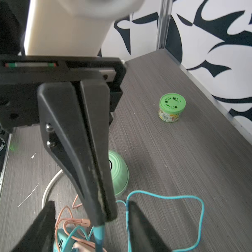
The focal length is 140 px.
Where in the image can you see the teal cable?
(99, 236)

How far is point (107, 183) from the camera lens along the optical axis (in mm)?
78

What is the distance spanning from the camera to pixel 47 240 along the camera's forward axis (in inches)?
2.79

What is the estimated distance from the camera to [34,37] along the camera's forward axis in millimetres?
76

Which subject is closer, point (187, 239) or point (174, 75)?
point (187, 239)

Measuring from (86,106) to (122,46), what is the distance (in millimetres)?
671

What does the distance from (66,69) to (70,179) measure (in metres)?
0.068

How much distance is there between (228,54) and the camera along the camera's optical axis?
0.453 m

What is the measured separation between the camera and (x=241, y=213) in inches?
13.51

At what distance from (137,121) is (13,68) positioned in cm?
41.8

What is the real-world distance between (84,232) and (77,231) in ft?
0.057

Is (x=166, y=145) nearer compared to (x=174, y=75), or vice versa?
(x=166, y=145)

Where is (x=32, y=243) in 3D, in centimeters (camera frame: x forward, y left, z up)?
(5.5, 4.1, -4.8)

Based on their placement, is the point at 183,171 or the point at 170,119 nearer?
the point at 183,171

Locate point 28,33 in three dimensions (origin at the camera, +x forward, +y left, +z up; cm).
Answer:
(7.4, 5.8, 5.2)

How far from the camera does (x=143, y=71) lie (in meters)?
0.617

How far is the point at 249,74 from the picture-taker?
1.384 ft

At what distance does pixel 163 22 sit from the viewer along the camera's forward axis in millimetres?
639
